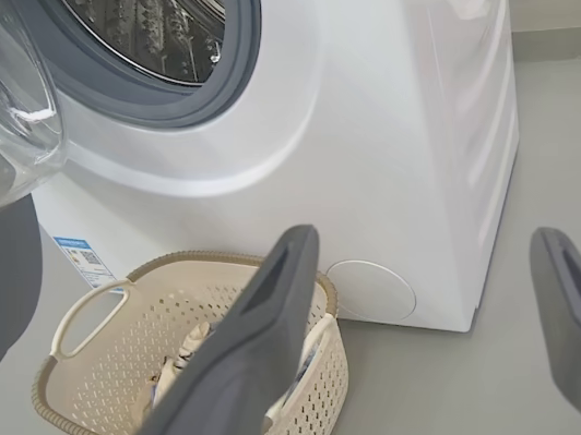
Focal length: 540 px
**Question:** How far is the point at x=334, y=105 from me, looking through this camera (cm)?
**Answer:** Its depth is about 47cm.

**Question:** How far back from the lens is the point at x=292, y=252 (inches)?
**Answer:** Close to 4in.

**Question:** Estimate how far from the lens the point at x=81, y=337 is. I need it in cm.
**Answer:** The point at x=81, y=337 sits about 66cm away.

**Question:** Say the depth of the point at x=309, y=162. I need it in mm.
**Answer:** I'd say 529mm.

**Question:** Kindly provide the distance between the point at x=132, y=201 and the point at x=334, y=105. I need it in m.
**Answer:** Just about 0.33m.

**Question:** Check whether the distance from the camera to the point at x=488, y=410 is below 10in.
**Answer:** no

